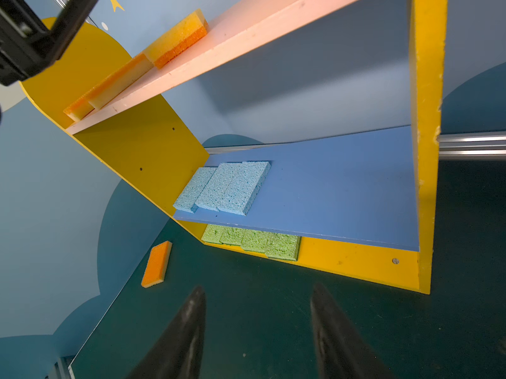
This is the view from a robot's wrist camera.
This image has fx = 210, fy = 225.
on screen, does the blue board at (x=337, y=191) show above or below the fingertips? above
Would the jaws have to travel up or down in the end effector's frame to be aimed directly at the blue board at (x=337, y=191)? down
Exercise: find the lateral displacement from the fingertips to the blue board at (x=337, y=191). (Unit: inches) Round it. right: 5 in
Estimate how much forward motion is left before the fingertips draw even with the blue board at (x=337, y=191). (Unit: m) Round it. 0.23 m
